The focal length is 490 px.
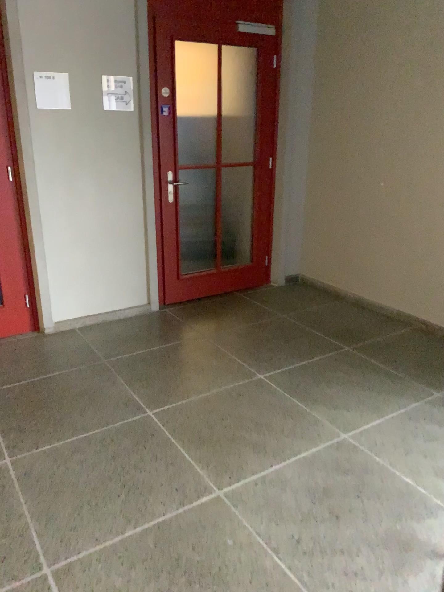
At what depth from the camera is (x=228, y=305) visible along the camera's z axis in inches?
159

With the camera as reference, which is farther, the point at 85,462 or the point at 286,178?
the point at 286,178

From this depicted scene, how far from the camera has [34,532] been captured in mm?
1780

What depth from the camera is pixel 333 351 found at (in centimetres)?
323

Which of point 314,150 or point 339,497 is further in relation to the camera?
point 314,150

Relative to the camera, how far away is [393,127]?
350cm

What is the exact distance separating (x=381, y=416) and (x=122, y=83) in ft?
8.74

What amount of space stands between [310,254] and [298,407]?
2166 mm

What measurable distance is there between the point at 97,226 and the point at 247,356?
1.41m

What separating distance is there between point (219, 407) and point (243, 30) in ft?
9.34

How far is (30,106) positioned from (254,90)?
1837 mm

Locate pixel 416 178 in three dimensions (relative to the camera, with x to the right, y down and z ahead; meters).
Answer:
(1.37, -0.78, 3.42)

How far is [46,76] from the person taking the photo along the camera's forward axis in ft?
9.92

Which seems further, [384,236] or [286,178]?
[286,178]

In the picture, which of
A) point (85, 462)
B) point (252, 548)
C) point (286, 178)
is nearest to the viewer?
point (252, 548)

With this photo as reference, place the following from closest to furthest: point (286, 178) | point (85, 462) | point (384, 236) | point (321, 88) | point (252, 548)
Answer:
point (252, 548) → point (85, 462) → point (384, 236) → point (321, 88) → point (286, 178)

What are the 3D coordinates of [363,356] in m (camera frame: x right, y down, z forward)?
(0.93, 0.43, 3.17)

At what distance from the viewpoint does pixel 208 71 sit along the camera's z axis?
432cm

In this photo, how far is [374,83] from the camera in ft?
11.7

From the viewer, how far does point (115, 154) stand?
3.41 meters

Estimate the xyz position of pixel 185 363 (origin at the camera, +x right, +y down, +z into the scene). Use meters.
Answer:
(-0.23, 0.46, 3.07)

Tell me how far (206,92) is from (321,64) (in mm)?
1041

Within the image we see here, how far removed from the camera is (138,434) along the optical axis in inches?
92.7
